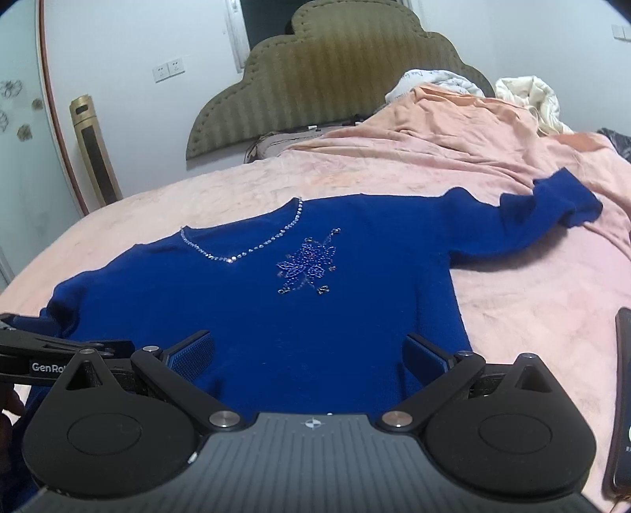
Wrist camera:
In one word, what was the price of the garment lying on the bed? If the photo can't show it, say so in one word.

Unknown

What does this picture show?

A blue long-sleeved top with beaded decoration is spread out on a bed with a pink cover, with a black gripper in the foreground and a padded headboard behind.

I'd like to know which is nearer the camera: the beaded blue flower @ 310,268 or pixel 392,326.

pixel 392,326

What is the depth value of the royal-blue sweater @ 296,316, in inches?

9.3 inches

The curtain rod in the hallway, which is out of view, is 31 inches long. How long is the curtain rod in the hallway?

The curtain rod in the hallway is 31 inches long.

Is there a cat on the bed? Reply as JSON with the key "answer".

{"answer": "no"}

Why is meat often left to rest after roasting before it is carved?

Resting helps the meat keep more of its juices when it is cut.

